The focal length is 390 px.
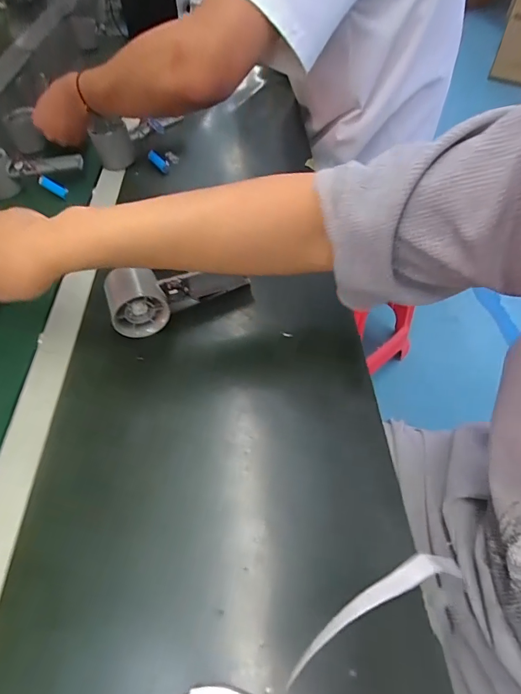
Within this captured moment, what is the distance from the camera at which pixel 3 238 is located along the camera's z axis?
1.033ft

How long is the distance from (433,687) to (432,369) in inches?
33.27

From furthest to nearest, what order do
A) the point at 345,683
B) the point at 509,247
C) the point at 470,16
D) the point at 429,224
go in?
the point at 470,16, the point at 345,683, the point at 429,224, the point at 509,247

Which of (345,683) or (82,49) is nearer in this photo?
(345,683)

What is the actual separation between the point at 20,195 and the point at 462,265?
0.640 metres

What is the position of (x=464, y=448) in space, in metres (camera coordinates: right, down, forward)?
(0.231, 0.114, 0.450)

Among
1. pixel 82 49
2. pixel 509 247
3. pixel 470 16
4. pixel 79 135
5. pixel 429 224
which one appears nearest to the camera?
pixel 509 247

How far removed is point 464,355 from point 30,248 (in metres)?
0.971

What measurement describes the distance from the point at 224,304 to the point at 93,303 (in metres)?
0.142

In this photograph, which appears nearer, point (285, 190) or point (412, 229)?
point (412, 229)

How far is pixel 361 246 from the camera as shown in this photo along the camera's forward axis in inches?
11.18

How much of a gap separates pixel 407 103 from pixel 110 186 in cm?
48.4

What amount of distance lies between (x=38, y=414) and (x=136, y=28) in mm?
887

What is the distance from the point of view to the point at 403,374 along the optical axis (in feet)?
3.579

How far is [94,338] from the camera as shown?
41.3 centimetres

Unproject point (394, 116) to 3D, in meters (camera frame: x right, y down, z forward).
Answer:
(0.214, -0.371, 0.636)

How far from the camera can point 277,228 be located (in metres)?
0.327

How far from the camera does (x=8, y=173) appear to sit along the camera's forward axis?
574mm

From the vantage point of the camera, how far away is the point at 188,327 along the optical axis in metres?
0.447

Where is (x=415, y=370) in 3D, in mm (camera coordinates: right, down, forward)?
(419, 62, 1071)

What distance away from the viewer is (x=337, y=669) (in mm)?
308

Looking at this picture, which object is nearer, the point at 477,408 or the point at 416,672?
the point at 416,672

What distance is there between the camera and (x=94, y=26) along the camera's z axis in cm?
88.1
